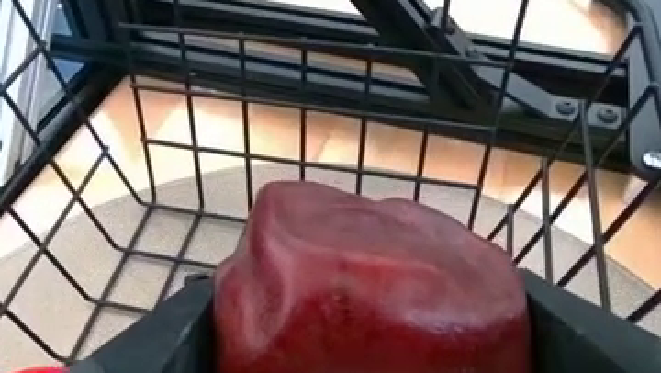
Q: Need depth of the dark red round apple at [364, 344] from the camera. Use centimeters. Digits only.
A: 8.2
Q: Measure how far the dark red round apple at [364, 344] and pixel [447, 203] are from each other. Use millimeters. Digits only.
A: 220
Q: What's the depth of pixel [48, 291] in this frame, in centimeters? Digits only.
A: 25.9
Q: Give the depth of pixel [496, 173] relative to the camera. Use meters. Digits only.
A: 0.311
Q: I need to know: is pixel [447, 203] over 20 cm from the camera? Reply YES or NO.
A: YES
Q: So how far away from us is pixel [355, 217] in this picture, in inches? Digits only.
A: 4.0
